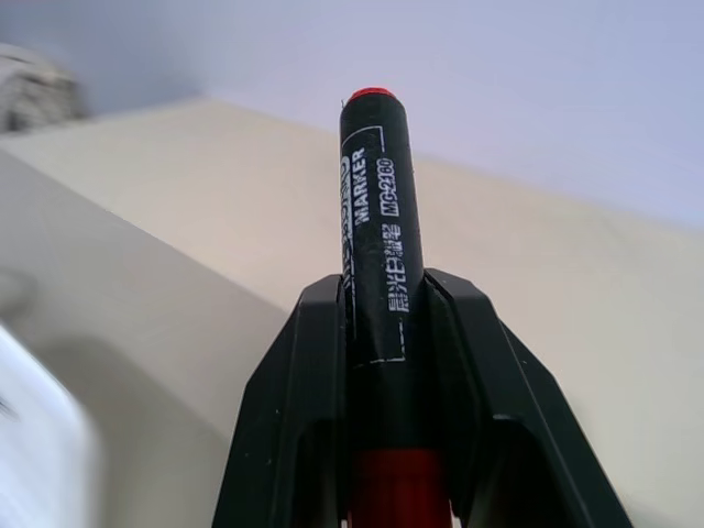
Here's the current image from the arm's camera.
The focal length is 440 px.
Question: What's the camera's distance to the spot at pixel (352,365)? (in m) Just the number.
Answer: 0.077

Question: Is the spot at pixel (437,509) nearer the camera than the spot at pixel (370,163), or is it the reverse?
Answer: spot at pixel (437,509)

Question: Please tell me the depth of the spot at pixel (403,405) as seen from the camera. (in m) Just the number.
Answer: 0.072

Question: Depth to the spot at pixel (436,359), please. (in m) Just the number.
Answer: 0.076

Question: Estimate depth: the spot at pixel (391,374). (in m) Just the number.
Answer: 0.074

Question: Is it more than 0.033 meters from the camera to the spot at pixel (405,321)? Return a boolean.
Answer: true

